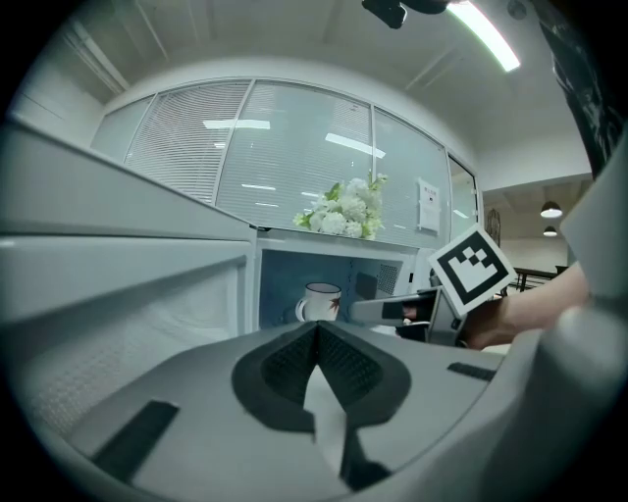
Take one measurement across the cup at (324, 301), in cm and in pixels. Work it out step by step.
Actual span ≈ 8.0 cm
Opposite edges: (298, 301), (339, 301)
Apparent span = 339 − 298 = 41 px
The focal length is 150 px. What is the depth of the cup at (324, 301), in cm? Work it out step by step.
Depth = focal length × actual span / apparent span = 150 × 8.0 / 41 = 29.3 cm
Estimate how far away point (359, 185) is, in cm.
25.9
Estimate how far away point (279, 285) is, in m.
0.48
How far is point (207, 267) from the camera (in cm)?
9.4
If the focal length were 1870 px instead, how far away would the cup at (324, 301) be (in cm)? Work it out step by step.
Depth = focal length × actual span / apparent span = 1870 × 8.0 / 41 = 364.9 cm
